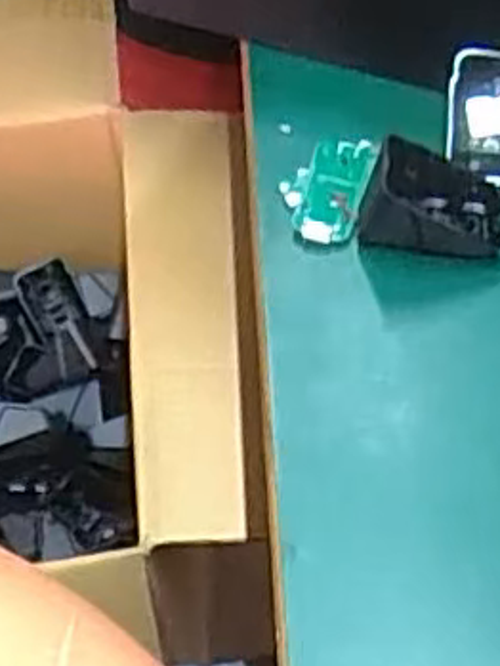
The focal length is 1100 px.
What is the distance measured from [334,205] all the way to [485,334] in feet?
0.324

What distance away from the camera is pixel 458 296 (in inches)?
20.08

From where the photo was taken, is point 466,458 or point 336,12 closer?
point 466,458

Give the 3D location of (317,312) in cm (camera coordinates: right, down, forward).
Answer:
(3.1, -1.0, 50.6)

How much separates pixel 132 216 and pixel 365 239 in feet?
0.897

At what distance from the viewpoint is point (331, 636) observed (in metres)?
0.416

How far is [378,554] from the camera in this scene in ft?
1.433

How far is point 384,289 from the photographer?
509 millimetres

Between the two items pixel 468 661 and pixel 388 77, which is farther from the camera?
pixel 388 77

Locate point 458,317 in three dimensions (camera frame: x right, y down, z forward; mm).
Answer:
(95, -7, 501)

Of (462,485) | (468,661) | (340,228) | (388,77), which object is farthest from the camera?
(388,77)

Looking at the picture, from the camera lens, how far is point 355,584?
429 mm

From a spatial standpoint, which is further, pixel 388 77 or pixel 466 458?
pixel 388 77

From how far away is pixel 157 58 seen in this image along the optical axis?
3.249 ft

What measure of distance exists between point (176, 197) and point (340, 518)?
361 mm

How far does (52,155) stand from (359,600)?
1.551 ft

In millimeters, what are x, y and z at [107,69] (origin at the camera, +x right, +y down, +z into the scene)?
(-111, -206, 846)

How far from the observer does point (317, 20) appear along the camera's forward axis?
22.91 inches

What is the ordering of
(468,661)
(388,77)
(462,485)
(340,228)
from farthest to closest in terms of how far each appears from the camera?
(388,77), (340,228), (462,485), (468,661)

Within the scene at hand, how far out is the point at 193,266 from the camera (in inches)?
29.12

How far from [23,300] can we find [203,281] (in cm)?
21.8

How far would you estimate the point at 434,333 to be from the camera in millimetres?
495

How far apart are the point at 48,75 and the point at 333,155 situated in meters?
0.365
